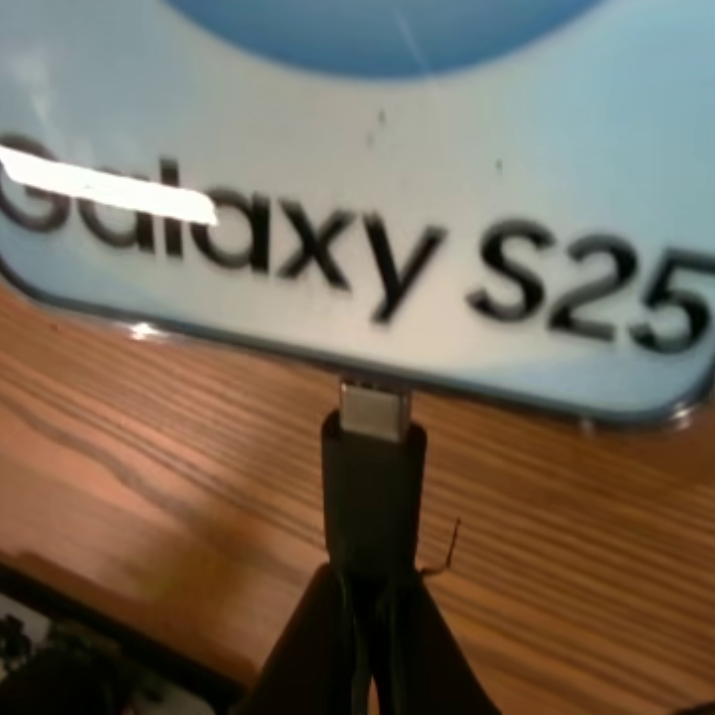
I need the offset from my fingertips to the phone along my own left/right, up/down and forward/back axes. Give it in inches.
Answer: 0.3 in right / 2.4 in up / 0.8 in back.
